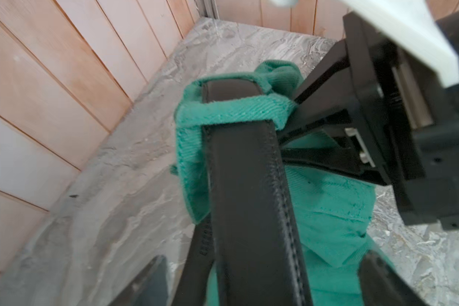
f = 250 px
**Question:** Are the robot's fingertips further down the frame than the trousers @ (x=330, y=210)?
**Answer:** yes

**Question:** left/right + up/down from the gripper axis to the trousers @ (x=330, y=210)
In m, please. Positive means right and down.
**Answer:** 0.045, 0.037

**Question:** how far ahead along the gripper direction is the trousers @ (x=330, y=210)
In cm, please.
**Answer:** 6.2

